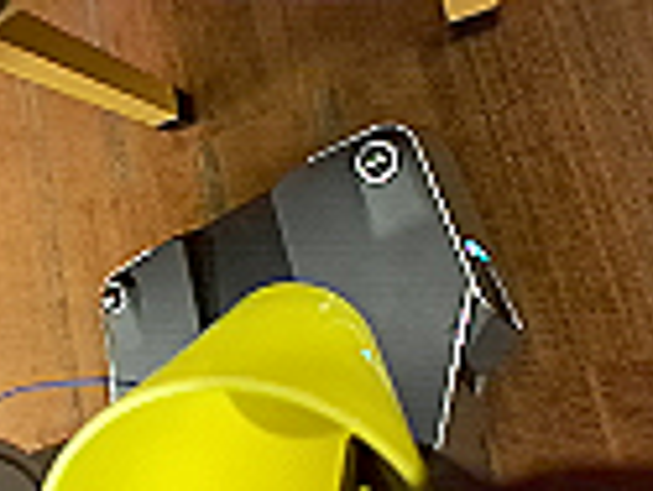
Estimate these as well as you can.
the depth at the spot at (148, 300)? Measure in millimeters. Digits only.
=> 808
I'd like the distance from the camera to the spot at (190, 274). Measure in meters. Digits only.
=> 0.772
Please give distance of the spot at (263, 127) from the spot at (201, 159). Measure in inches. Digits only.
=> 7.4
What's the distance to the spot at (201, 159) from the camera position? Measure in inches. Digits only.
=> 44.3
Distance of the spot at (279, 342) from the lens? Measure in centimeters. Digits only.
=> 14.6
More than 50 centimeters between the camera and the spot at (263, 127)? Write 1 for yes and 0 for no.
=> 1
